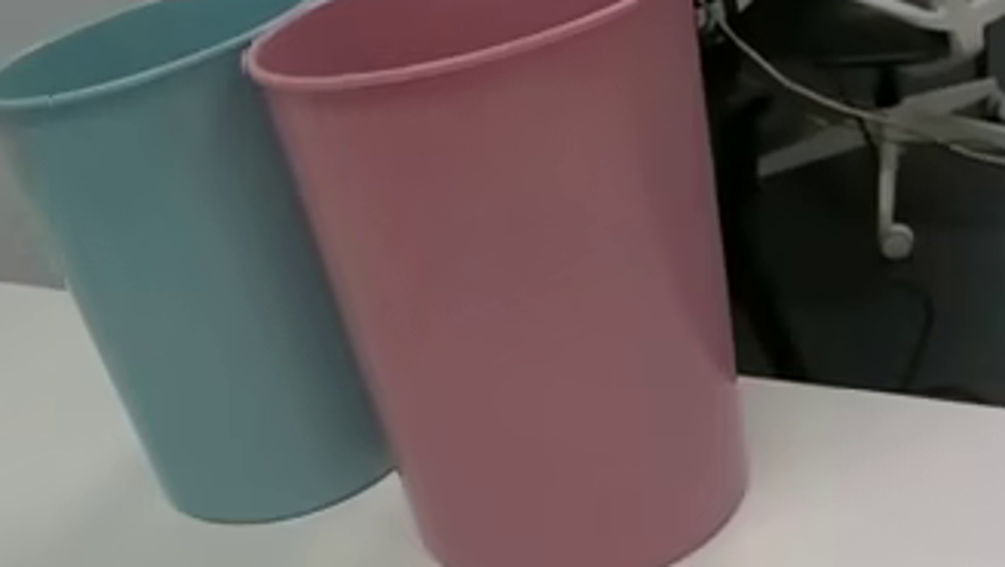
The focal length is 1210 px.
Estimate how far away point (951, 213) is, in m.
2.352
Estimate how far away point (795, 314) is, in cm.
217.7
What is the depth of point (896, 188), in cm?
250.4
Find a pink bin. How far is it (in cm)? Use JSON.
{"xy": [516, 216], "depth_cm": 39.4}
